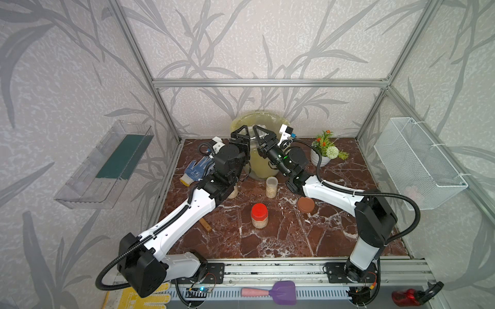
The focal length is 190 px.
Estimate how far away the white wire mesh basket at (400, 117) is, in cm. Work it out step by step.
Physical span ≈ 9.8 cm
Opposite edges: (389, 117), (411, 117)
Span in pixels = 411 − 389 = 22 px
Depth = focal length × physical span / span in pixels = 190 × 9.8 / 22 = 84.6 cm
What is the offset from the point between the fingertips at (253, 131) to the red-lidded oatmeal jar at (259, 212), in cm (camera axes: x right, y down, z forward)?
2.1, 32.7, 6.7
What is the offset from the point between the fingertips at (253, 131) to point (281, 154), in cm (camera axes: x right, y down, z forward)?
9.8, 8.7, -4.6
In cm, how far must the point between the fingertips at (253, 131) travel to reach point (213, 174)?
23.4
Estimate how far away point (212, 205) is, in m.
0.514
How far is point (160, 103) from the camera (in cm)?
102.6
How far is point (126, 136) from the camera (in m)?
0.799
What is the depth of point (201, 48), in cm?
85.6
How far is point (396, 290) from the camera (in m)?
0.712
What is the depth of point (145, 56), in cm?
86.6
